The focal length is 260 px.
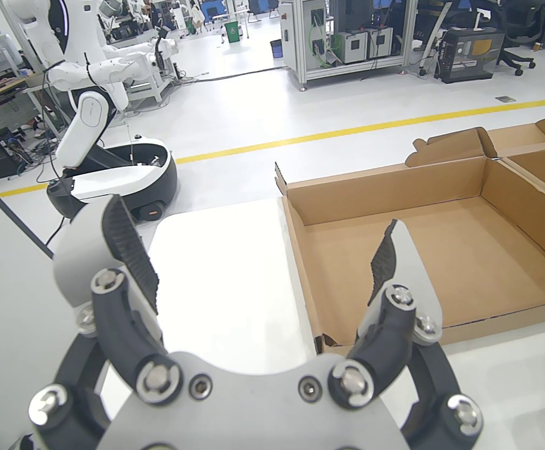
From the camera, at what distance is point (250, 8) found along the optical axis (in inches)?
213.72

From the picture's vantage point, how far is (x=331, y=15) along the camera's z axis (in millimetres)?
2663

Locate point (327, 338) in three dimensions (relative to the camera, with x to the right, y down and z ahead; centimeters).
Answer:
(4.8, 9.9, 23.4)

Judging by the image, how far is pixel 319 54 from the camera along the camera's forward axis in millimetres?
2624

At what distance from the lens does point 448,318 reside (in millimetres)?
291

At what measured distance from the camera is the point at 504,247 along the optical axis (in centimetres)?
34.3

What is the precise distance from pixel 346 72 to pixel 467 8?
4.510ft

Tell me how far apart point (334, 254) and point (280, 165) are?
4.927 feet

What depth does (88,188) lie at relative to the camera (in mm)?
1282

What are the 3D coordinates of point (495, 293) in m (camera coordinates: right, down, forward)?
(0.253, 0.078, 0.301)

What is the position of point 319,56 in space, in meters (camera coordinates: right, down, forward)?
(0.505, -1.787, 2.629)

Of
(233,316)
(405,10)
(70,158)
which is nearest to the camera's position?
(233,316)

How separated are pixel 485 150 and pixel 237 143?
188.8cm

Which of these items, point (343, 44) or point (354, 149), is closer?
point (354, 149)

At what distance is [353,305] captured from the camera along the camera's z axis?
31.7 centimetres

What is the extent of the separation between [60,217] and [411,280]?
7.447 feet

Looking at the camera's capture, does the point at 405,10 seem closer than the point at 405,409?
No

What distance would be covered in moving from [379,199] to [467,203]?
5.37 inches

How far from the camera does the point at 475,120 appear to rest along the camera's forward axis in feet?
6.292

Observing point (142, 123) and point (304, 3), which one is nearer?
point (304, 3)

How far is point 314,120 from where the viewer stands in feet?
7.243

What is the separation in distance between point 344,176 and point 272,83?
3.058 metres

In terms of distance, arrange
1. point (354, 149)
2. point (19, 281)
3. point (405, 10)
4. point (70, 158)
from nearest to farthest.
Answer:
1. point (19, 281)
2. point (70, 158)
3. point (354, 149)
4. point (405, 10)
